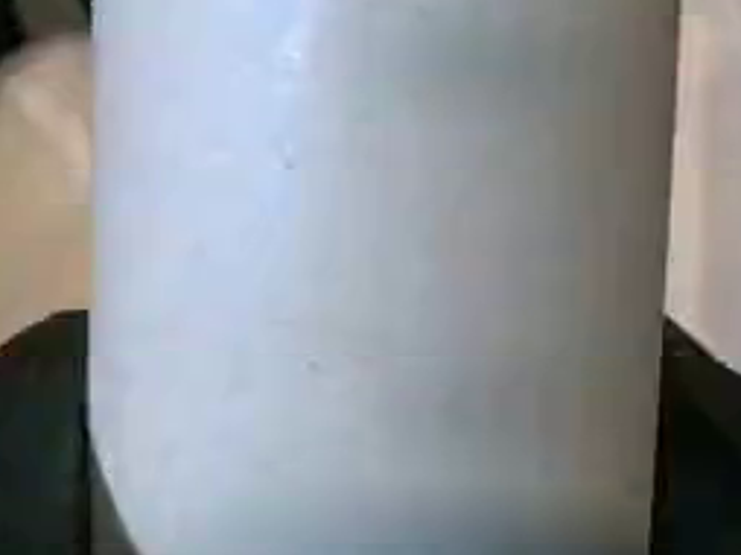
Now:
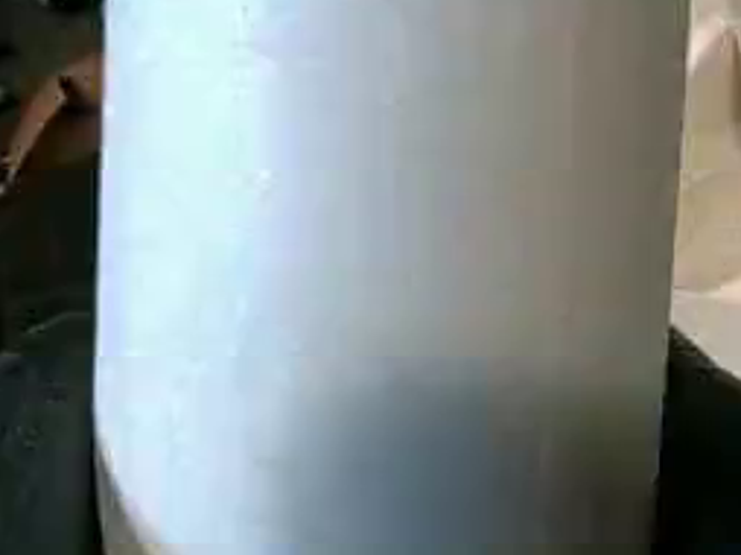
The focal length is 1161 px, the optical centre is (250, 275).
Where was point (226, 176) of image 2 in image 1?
moved
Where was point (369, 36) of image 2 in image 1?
moved
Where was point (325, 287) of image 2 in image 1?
moved
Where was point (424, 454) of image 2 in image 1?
moved
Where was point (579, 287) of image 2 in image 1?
moved
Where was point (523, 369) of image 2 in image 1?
moved
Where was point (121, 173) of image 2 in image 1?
moved
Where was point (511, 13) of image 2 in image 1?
moved
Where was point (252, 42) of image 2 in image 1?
moved
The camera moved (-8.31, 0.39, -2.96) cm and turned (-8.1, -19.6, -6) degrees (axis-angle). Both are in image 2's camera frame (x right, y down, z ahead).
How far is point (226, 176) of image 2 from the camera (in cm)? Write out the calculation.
Match in image 1: it moved, so can't triangulate
Depth ≈ 7.2 cm
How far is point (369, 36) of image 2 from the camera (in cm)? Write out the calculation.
Match in image 1: it moved, so can't triangulate
Depth ≈ 6.8 cm
